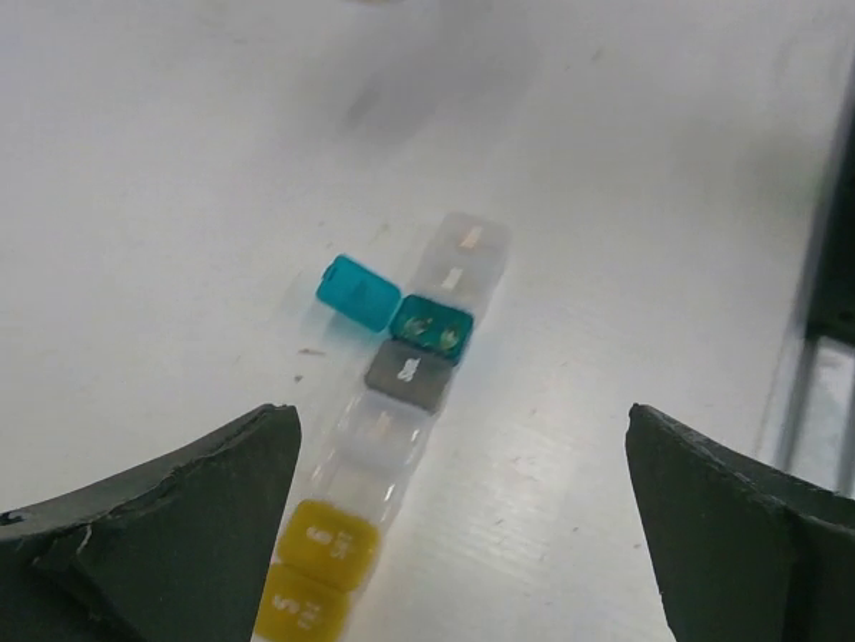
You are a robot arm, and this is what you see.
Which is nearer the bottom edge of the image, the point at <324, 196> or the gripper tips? The gripper tips.
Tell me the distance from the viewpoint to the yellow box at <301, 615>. 23.2 cm.
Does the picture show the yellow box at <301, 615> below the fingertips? Yes.
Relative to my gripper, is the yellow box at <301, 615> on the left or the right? Left.
